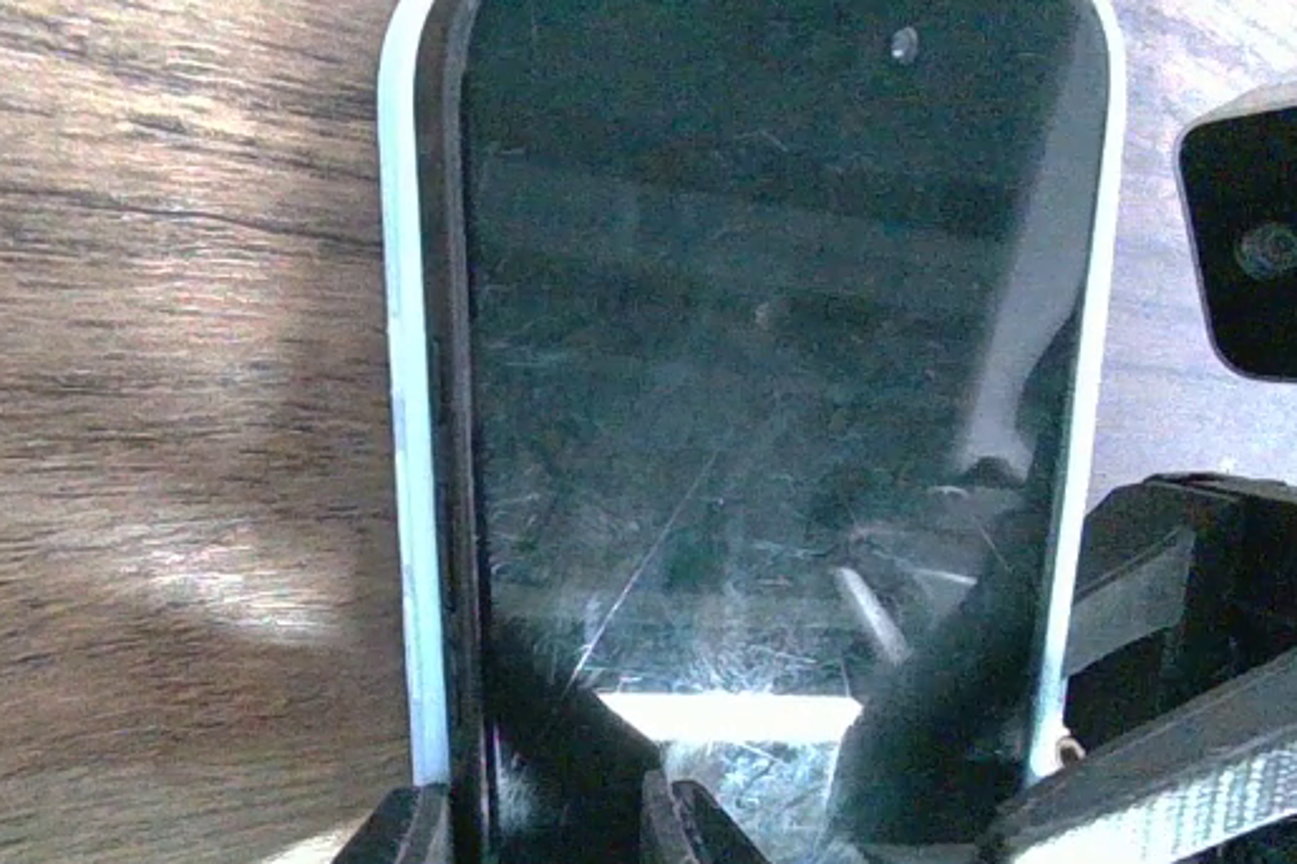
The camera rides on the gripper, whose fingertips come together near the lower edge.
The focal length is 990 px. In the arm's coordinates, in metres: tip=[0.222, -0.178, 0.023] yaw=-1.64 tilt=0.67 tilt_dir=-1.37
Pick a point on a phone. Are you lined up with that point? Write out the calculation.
Phone: pixel (751, 190)
Spot straight below the gripper: (547, 841)
Offset right in the picture: about 0.023 m
Offset up in the picture: about 0.061 m
Picture right, in the arm's axes = (cos(yaw), sin(yaw)) = (cos(-1.64), sin(-1.64)) = (-0.069, -0.998)
Picture up, in the arm's axes = (-sin(yaw), cos(yaw)) = (0.998, -0.069)
Move = offset right * picture right + offset up * picture up = 0.023 * (-0.069, -0.998) + 0.061 * (0.998, -0.069) = (0.059, -0.027) m
Target = tip + move = (0.222, -0.178) + (0.059, -0.027) = (0.281, -0.205) m
Length of the move = sqrt(0.059^2 + (-0.027)^2) = 0.065 m
Lined up (within 0.02 m)? 0.065 >= 0.02, so no
